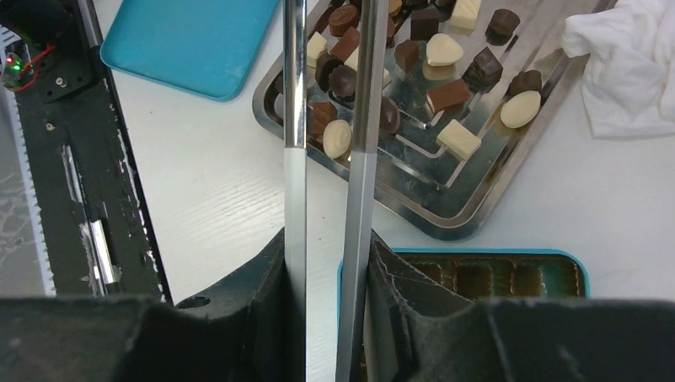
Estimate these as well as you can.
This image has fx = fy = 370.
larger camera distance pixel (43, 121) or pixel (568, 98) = pixel (43, 121)
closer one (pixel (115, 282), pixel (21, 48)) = pixel (115, 282)
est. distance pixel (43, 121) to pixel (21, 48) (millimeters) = 108
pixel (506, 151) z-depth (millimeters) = 341
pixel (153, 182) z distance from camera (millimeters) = 386
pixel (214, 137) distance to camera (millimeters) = 386
